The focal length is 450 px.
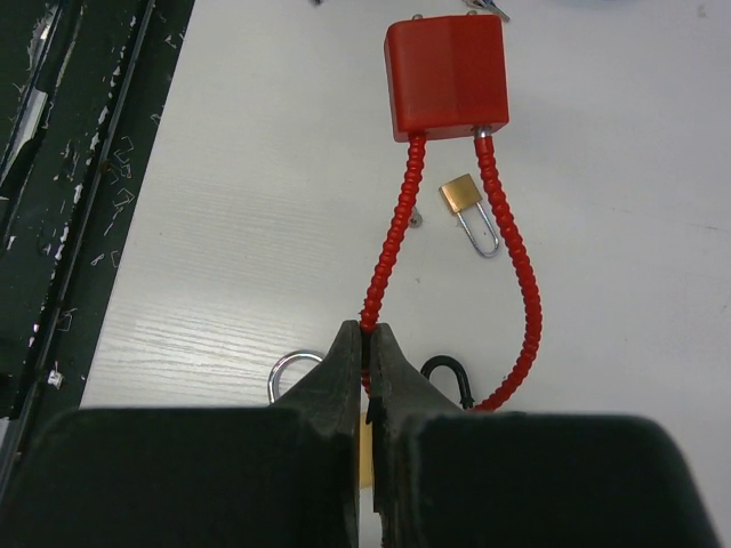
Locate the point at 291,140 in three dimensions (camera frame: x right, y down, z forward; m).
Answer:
(-0.067, -0.119, 0.383)

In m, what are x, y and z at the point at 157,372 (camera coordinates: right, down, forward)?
(-0.162, 0.071, 0.338)

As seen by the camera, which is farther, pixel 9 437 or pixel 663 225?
pixel 663 225

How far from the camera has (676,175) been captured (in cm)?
41.9

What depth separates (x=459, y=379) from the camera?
353 millimetres

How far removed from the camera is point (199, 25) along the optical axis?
0.394 m

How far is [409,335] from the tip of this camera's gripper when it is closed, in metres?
0.219

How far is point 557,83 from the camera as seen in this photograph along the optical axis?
423 millimetres

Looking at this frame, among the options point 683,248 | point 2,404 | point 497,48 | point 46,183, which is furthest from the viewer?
point 683,248

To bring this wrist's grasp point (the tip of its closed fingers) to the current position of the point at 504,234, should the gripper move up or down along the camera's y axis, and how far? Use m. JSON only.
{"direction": "up", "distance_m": 0.033}

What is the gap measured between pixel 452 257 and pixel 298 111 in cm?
18.5

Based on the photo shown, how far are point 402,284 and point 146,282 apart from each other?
8.01 inches

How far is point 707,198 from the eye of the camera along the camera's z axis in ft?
1.374

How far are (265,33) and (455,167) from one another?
0.686 ft

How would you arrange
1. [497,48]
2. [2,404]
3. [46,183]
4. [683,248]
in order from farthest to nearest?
[683,248] > [46,183] > [2,404] > [497,48]

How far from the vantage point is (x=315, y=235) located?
37.1cm

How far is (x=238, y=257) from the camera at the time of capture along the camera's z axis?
1.183 ft

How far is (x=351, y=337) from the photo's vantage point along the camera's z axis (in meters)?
0.128

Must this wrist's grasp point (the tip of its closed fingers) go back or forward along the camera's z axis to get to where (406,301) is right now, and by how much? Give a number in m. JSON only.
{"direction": "forward", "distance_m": 0.219}

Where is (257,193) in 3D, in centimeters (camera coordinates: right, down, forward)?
(-9.3, -7.1, 37.2)

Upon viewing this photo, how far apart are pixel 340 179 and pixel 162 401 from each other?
0.225 meters

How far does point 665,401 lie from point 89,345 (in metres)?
0.476

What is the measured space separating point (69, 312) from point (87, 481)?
1.284 feet

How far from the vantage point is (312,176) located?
1.246ft

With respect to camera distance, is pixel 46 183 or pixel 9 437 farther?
pixel 46 183

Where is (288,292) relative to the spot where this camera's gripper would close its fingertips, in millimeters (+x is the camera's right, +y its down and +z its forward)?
(-64, -8, 210)

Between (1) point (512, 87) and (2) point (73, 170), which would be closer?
(2) point (73, 170)
